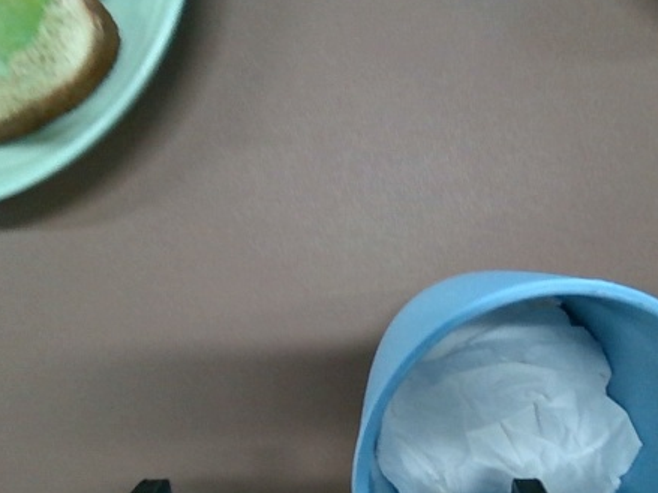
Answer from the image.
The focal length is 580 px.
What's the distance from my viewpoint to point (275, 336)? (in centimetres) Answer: 21.5 cm.
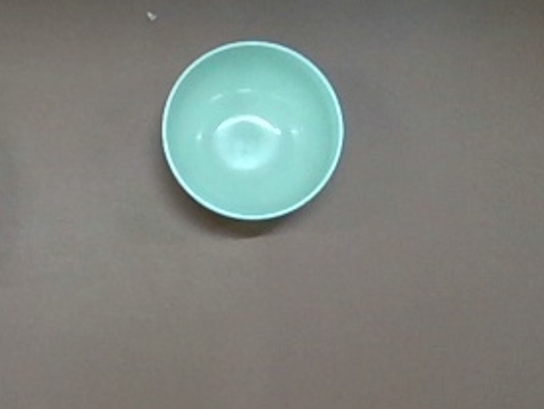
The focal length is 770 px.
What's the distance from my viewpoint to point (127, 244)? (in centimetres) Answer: 60.8 cm.
